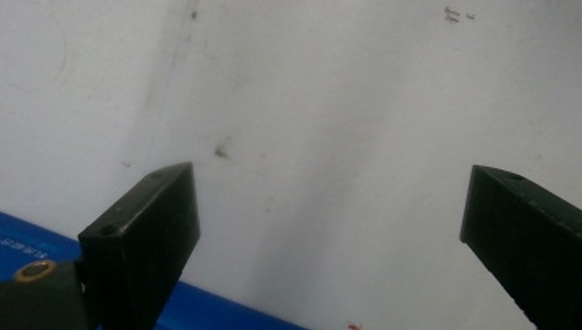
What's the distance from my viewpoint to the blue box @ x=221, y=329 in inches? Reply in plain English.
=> About 7.4 inches from the camera.
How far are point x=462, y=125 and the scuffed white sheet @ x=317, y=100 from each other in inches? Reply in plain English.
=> About 3.2 inches.
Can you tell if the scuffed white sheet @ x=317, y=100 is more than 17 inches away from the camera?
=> no
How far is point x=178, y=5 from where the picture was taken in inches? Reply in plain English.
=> It's roughly 7.5 inches from the lens.
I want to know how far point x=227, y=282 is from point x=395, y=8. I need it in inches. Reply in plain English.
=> About 7.2 inches apart.
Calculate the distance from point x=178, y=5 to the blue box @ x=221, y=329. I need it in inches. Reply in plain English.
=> Best guess: 7.0 inches.
